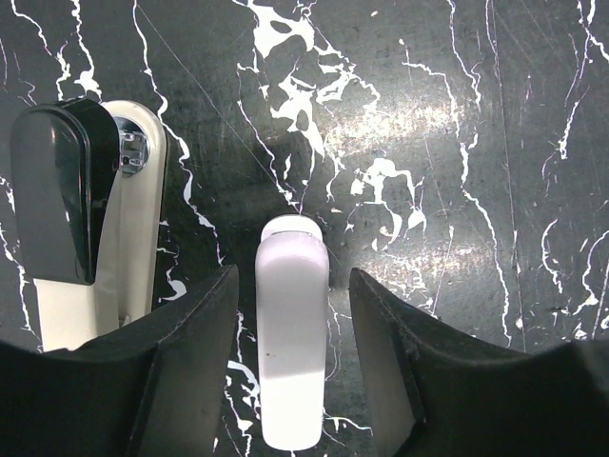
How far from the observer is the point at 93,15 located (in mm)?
168

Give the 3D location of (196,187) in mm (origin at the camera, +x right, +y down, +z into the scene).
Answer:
(-50, -22, 184)

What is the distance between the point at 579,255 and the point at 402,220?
96 millimetres

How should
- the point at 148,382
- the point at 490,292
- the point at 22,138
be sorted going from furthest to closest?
the point at 490,292 → the point at 22,138 → the point at 148,382

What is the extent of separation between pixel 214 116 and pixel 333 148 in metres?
0.06

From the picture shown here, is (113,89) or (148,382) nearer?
(148,382)

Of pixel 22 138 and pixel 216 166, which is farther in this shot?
pixel 216 166

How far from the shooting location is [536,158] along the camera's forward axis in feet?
0.60

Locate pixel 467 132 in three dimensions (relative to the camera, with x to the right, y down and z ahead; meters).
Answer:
(0.083, -0.048, 0.180)

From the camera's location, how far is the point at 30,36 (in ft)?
0.56

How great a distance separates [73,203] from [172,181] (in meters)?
0.06

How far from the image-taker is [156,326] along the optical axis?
8.4cm

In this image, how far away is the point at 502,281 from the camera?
19.5 cm

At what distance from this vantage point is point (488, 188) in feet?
0.61

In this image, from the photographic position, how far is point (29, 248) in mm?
134

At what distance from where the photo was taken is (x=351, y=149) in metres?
0.18

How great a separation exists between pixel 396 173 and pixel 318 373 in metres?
0.10

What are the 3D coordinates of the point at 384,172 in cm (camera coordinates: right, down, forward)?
(4.3, -2.9, 18.3)

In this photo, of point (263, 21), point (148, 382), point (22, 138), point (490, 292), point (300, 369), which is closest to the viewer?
point (148, 382)

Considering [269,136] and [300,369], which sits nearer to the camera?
[300,369]

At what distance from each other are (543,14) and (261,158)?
0.15 meters

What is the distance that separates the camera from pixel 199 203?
0.18m

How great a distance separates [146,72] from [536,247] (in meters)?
0.21
